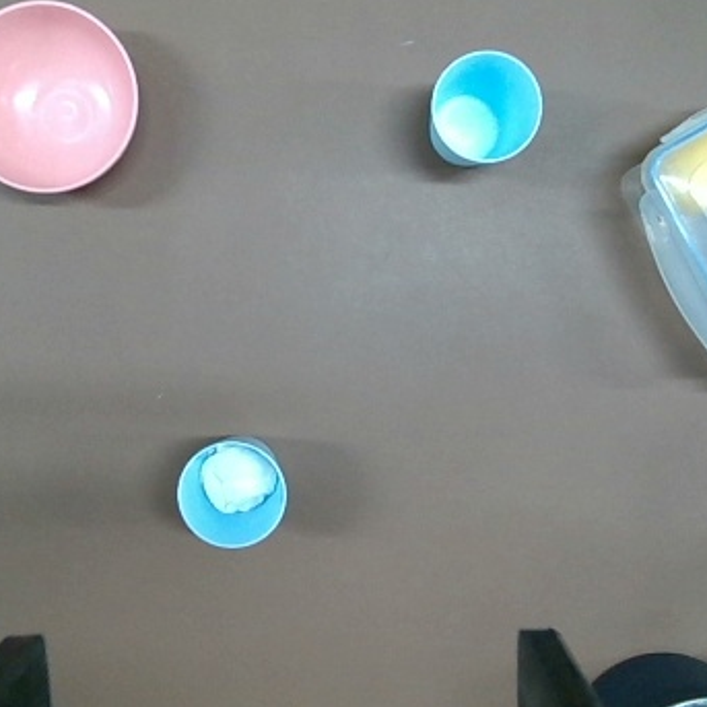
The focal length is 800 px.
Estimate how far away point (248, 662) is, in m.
0.659
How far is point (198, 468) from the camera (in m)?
0.620
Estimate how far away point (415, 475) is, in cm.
64.9
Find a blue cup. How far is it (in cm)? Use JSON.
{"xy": [487, 102], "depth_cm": 61.9}
